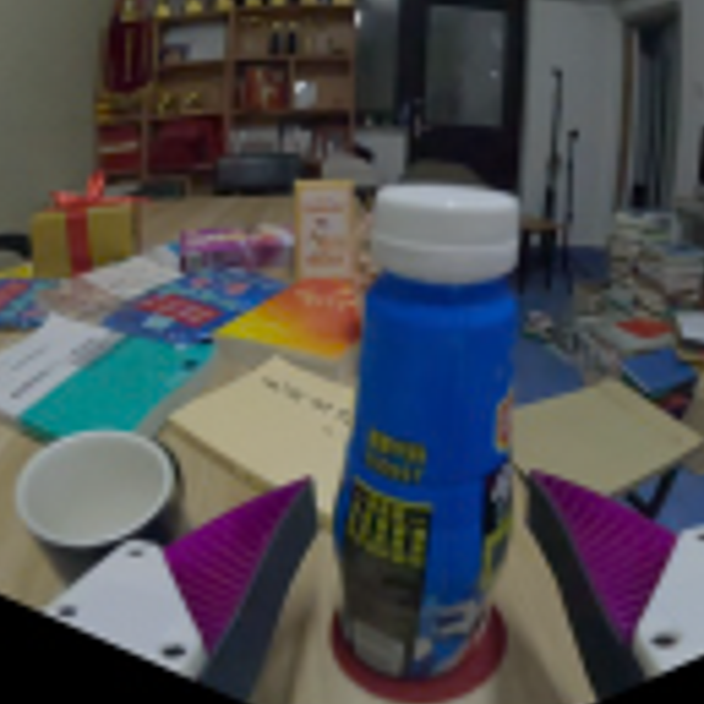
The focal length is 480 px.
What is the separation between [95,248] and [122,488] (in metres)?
0.666

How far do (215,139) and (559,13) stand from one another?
2.758 m

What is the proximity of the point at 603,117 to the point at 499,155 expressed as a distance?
0.992 metres

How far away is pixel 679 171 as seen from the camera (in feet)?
7.597

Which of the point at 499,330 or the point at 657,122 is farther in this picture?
the point at 657,122

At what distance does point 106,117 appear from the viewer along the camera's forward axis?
273.2 cm

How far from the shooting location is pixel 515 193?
11.137 feet

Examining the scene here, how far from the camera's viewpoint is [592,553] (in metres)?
0.093

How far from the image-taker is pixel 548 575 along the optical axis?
9.33 inches

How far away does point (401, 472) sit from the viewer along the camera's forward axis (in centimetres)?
12.6

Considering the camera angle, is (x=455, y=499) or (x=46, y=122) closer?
(x=455, y=499)

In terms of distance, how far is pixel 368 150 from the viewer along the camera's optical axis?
3028mm

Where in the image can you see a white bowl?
(95, 499)

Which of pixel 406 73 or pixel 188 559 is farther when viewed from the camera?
pixel 406 73

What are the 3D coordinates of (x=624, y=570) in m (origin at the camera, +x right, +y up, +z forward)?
(0.057, -0.050, 0.084)

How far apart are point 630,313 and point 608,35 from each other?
2618 millimetres

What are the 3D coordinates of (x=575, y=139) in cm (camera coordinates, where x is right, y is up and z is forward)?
(153.2, 147.1, 281.6)

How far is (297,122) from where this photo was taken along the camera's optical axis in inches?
117.19
